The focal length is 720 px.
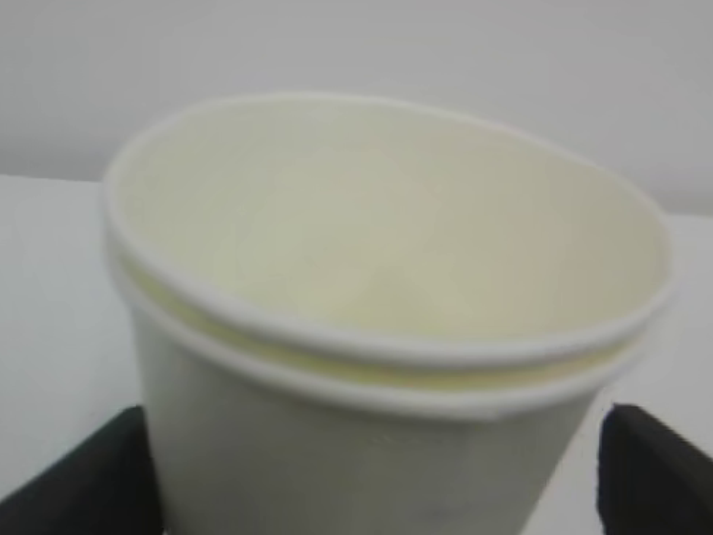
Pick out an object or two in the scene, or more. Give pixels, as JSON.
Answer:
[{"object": "cup", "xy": [384, 380]}]

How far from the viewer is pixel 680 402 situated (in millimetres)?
209

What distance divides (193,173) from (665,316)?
191mm

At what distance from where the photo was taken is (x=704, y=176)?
0.341 m

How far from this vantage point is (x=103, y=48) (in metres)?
0.266

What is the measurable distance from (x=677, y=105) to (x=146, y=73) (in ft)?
0.733

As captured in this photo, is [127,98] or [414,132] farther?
[127,98]

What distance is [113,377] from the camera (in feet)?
0.593

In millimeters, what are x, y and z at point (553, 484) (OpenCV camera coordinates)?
(47, 52, 173)

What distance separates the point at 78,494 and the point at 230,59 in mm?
213

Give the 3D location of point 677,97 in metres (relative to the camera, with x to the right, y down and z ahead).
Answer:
(0.139, -0.074, 0.313)

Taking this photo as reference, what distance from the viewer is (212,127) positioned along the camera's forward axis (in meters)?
0.107

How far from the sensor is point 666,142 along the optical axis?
0.326m

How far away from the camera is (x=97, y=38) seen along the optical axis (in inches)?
10.39

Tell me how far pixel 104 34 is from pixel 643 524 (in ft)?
0.790

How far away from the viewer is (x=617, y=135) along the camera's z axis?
1.048ft

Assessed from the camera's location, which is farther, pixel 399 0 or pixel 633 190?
pixel 633 190

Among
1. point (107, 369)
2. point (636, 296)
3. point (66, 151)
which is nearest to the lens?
point (107, 369)
